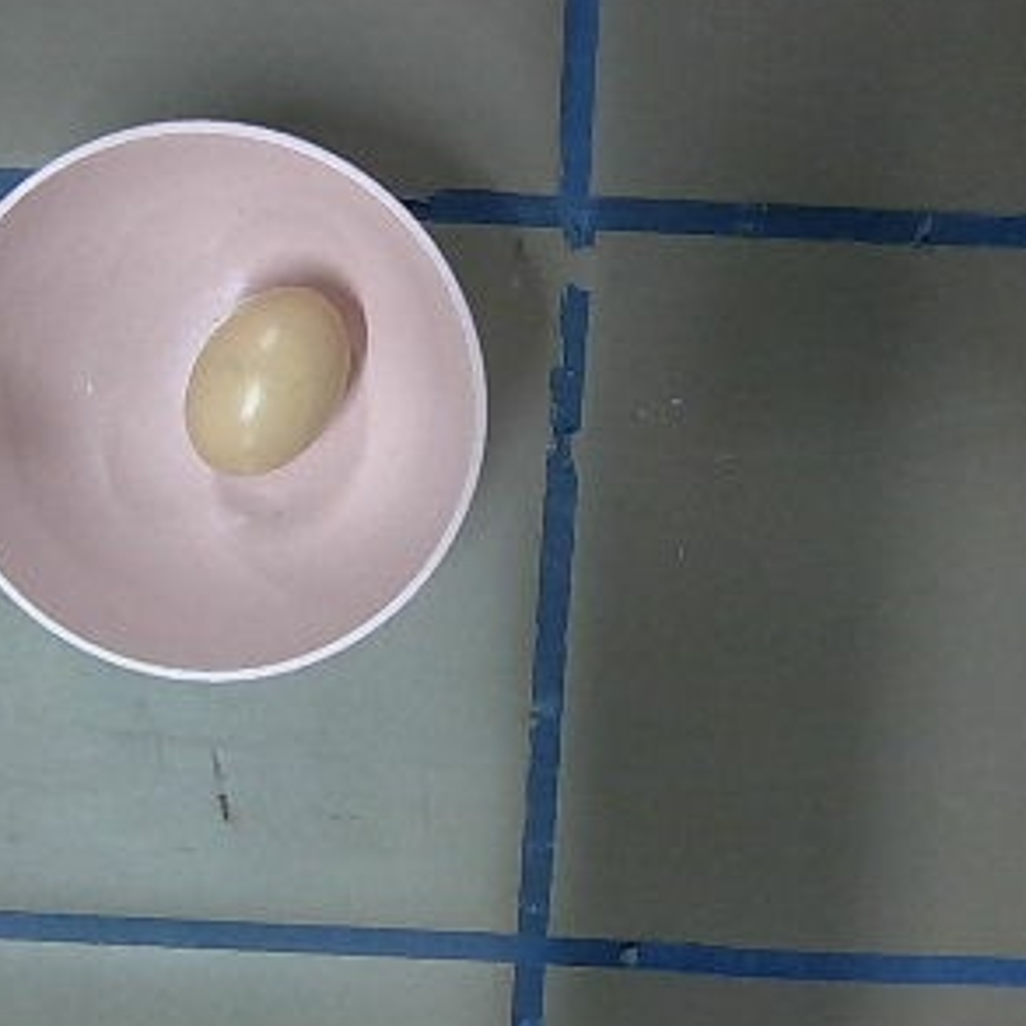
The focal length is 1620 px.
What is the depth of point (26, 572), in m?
0.441
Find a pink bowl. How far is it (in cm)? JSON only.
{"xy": [180, 572], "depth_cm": 47.5}
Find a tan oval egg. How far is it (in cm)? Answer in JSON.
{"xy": [267, 383], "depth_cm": 46.0}
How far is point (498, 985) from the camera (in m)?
0.536
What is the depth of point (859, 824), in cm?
52.3
